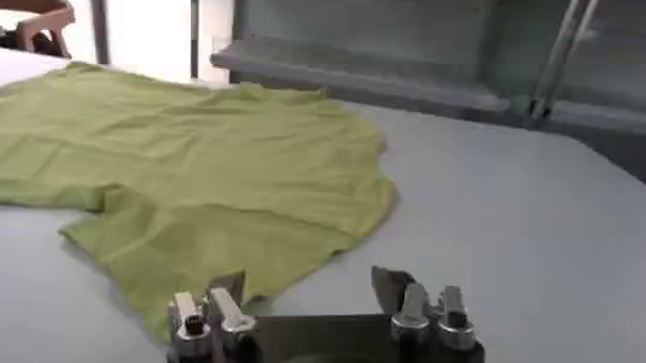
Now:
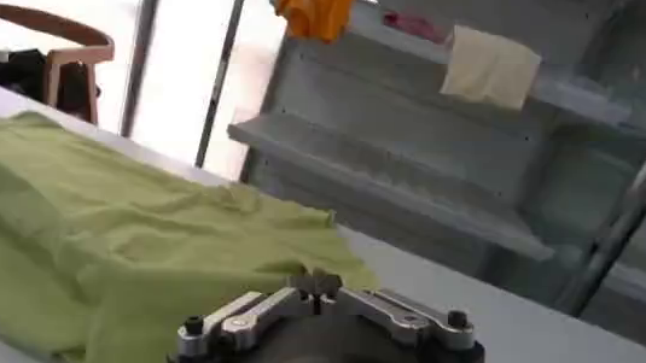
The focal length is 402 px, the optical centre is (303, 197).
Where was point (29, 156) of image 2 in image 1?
[93, 89]
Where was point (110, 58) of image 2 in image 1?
[73, 20]
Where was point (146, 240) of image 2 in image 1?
[205, 121]
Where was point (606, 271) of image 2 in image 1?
[548, 108]
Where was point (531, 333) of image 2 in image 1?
[482, 136]
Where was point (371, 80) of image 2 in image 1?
out of view
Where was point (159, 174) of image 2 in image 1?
[188, 86]
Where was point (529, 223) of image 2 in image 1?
[489, 86]
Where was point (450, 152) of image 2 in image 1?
[412, 38]
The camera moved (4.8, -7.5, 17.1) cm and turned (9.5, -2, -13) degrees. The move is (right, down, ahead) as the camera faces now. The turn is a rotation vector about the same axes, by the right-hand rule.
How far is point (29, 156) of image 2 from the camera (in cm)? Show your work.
Same point in image 1: (93, 89)
Lens distortion: small
Corrected for the turn = (93, 89) rotated by (-9.5, 2, 13) degrees = (139, 119)
Parallax in x = 139 - 29 = 110 px
Pixels from centre = 139 - 303 = -164 px
Depth = (focal length · move right - pixels from centre · move ahead) / parallax = (402 · 4.8 - (-164) · 17.1) / 110 = (1929.6 - (-2804.4)) / 110 = 4734 / 110 = 43.0 cm
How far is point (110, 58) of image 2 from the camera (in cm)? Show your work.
Same point in image 1: (73, 20)
Lens distortion: small
Corrected for the turn = (73, 20) rotated by (-9.5, 2, 13) degrees = (140, 56)
Parallax in x = 140 - 110 = 30 px
Pixels from centre = 140 - 303 = -163 px
Depth = (focal length · move right - pixels from centre · move ahead) / parallax = (402 · 4.8 - (-163) · 17.1) / 30 = (1929.6 - (-2787.3)) / 30 = 4716.9 / 30 = 157.2 cm
